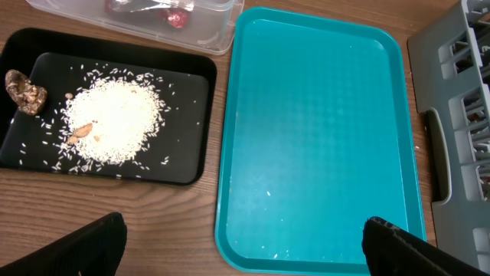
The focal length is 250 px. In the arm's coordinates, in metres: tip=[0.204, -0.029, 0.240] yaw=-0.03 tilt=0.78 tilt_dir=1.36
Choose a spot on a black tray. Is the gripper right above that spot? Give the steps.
Black tray: pixel (179, 144)
Going straight down, the gripper lands at: (210, 220)
Gap right in the image ≈ -0.049 m
Gap up in the image ≈ 0.101 m
Image right, in the arm's axes = (cos(yaw), sin(yaw)) = (cos(-0.03), sin(-0.03)) = (1.000, -0.030)
Image up, in the arm's axes = (-sin(yaw), cos(yaw)) = (0.030, 1.000)
Move = gap right · image right + gap up · image up = -0.049 · (1.000, -0.030) + 0.101 · (0.030, 1.000) = (-0.046, 0.102) m
Target = tip + move = (0.204, -0.029) + (-0.046, 0.102) = (0.158, 0.073) m
Length of the move = √((-0.046)² + 0.102²) = 0.112 m
Lined up (within 0.02 m)? 0.112 ≥ 0.02, so no
